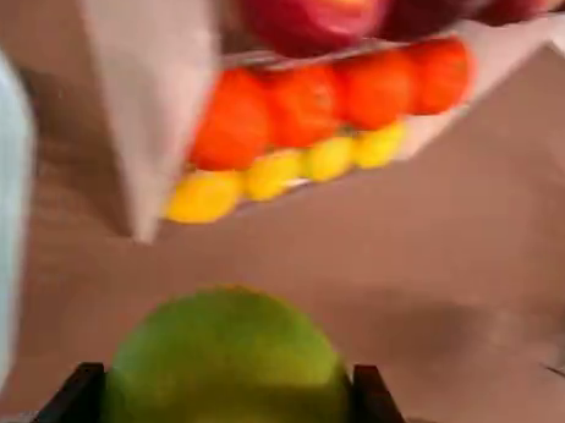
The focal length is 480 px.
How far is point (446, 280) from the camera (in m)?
0.770
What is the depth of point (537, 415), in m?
1.098
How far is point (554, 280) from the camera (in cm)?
97.5
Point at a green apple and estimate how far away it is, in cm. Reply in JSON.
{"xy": [225, 405], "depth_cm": 12.2}
